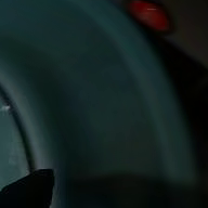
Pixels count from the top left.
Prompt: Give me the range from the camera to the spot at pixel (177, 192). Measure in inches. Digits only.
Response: 4.2

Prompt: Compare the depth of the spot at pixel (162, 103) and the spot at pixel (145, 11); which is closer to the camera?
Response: spot at pixel (162, 103)

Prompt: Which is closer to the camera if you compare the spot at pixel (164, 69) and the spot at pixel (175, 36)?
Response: spot at pixel (164, 69)

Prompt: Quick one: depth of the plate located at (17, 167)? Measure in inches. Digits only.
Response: 5.1

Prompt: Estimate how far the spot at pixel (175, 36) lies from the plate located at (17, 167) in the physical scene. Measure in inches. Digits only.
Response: 10.4

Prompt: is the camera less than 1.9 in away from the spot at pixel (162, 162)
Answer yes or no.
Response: no

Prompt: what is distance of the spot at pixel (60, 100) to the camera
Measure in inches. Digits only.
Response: 5.1

